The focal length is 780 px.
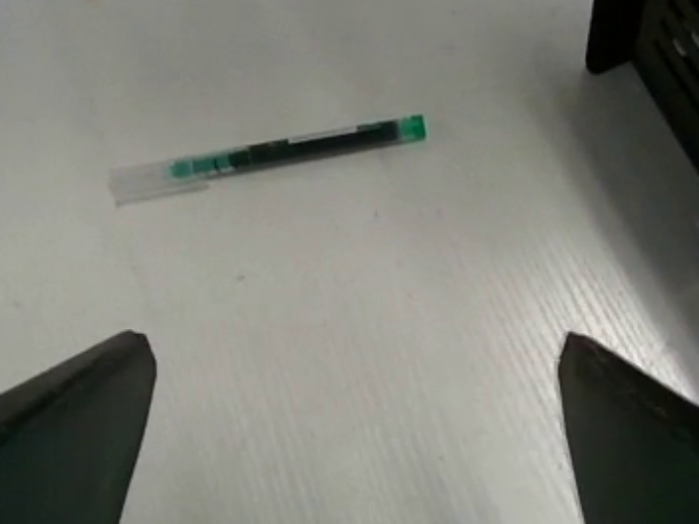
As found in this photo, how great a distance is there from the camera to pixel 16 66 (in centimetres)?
39.2

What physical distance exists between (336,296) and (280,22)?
0.458ft

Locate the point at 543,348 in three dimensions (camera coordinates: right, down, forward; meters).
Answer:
(0.074, 0.033, 0.293)

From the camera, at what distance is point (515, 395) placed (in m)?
0.289

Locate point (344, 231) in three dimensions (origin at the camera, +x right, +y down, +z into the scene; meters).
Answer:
(-0.002, -0.013, 0.326)

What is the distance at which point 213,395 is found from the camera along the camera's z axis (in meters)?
0.313

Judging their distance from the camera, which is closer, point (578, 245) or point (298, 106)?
point (578, 245)

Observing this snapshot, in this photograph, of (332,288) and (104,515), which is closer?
(104,515)

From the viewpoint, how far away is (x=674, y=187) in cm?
30.4

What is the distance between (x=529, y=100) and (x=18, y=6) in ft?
0.867

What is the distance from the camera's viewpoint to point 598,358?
0.129 metres

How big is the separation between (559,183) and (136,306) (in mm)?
184

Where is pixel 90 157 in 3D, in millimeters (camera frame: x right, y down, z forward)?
(-119, -48, 364)

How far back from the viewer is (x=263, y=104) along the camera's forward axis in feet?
1.166

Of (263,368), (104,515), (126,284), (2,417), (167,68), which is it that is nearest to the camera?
(2,417)

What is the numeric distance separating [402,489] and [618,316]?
104 mm

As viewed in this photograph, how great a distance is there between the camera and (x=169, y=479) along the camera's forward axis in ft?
1.001

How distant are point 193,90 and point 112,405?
25.7 centimetres

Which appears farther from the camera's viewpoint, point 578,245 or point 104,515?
point 578,245

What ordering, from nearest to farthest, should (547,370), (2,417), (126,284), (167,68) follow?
(2,417) < (547,370) < (126,284) < (167,68)

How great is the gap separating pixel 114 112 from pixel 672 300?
0.261 m

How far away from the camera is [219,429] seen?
1.010 ft

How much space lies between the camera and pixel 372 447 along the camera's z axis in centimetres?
29.3
